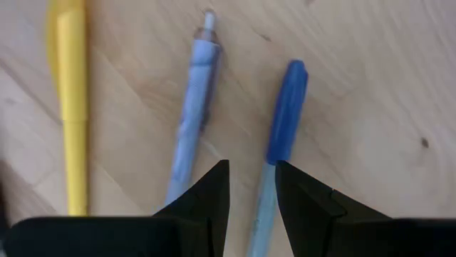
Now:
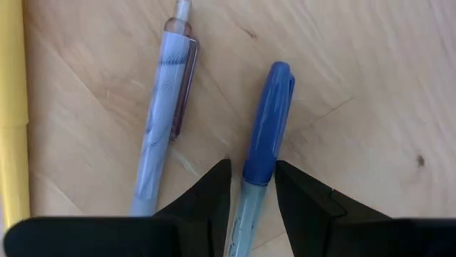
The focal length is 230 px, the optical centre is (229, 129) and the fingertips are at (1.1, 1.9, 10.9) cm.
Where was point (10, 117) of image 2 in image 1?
[73, 114]
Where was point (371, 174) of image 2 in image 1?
[378, 155]
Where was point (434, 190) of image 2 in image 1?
[440, 170]
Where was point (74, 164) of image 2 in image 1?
[121, 153]
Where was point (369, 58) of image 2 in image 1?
[369, 53]
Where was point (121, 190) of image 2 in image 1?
[159, 174]
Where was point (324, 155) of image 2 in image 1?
[334, 139]
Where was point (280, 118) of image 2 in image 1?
[296, 109]
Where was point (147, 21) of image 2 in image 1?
[179, 30]
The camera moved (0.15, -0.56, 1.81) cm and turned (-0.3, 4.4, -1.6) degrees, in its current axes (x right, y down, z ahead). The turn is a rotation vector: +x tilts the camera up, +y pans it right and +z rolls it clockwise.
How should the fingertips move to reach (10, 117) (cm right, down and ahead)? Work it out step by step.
Match in image 1: (73, 114)
Lens distortion: small
With the camera's turn undone = (73, 114) rotated by (0.3, -4.4, 1.6) degrees = (46, 107)
Parallax in x = 46 − 10 = 36 px
Pixels from centre = 46 − 229 = -183 px
Depth = (focal length × move right − pixels from centre × move ahead) / parallax = (230 × 0.15 − (-183) × 1.81) / 36 = (34.5 − (-331.23)) / 36 = 365.73 / 36 = 10.2 cm
Right of the camera ≈ -9.9 cm
Down from the camera ≈ -0.5 cm
Offset = (right, down, depth) − fingertips = (-9.9, -0.5, 10.2) − (1.1, 1.9, 10.9) = (-11.0, -2.4, -0.7) cm
Between the fingers? no
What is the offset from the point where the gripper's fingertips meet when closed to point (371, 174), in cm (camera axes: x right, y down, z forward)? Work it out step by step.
Match in image 1: (378, 155)
Lens distortion: small
With the camera's turn undone = (378, 155) rotated by (0.3, -4.4, 1.6) degrees = (353, 156)
Parallax in x = 353 − 371 = -18 px
Pixels from centre = 353 − 229 = 124 px
Depth = (focal length × move right − pixels from centre × move ahead) / parallax = (230 × 0.15 − 124 × 1.81) / (-18) = (34.5 − 224.44) / (-18) = -189.94 / (-18) = 10.6 cm
Right of the camera = (x − centre x) × depth / focal length = (371 − 229) × 10.6 / 230 = 6.5 cm
Down from the camera = (y − centre y) × depth / focal length = (174 − 129) × 10.6 / 230 = 2.1 cm
Offset = (right, down, depth) − fingertips = (6.5, 2.1, 10.6) − (1.1, 1.9, 10.9) = (5.4, 0.2, -0.3) cm
Between the fingers? no
